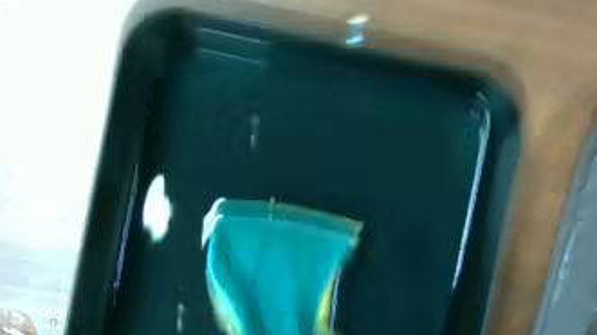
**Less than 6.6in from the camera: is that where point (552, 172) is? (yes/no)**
No

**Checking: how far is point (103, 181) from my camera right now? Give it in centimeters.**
27.9

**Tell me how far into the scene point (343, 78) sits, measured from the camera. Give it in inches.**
12.1

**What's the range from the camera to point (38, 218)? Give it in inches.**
12.3

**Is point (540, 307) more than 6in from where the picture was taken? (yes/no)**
Yes

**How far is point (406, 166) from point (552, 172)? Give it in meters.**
0.080

